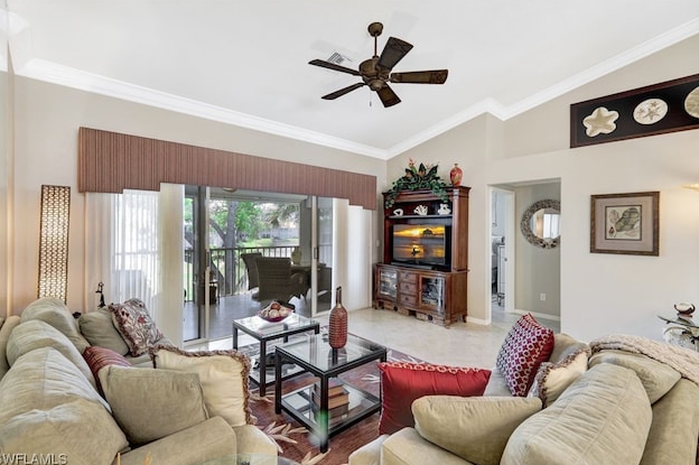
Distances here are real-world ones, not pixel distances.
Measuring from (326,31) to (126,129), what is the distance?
7.45 ft

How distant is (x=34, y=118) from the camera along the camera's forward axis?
9.38ft

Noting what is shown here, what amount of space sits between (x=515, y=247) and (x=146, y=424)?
220 inches

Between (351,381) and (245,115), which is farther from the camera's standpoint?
(245,115)

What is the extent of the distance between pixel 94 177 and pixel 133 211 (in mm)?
451

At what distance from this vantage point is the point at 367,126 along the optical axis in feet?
15.8

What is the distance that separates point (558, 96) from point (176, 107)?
485 cm

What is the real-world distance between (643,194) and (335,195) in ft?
12.5

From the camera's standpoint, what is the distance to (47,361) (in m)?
1.23

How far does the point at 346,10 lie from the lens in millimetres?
2663

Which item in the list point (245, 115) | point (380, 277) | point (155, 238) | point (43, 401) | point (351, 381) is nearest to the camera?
point (43, 401)

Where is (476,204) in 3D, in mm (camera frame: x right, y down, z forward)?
(1928, -422, 4829)

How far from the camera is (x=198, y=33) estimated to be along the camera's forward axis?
272 cm

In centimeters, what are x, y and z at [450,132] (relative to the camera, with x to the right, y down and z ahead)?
(162, -159, 509)

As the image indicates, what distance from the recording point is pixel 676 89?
3449 millimetres

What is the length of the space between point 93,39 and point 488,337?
17.1ft

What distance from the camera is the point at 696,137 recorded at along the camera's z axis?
3.25 m

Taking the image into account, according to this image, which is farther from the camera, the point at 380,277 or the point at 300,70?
the point at 380,277

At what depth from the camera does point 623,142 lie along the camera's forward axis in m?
3.68

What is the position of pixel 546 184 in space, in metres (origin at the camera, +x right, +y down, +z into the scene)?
(3.12, -0.76, 5.06)

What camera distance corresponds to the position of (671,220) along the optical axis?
3.37m

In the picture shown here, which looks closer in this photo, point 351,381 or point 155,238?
point 351,381

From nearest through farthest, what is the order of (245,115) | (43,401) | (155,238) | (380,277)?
(43,401) < (155,238) < (245,115) < (380,277)
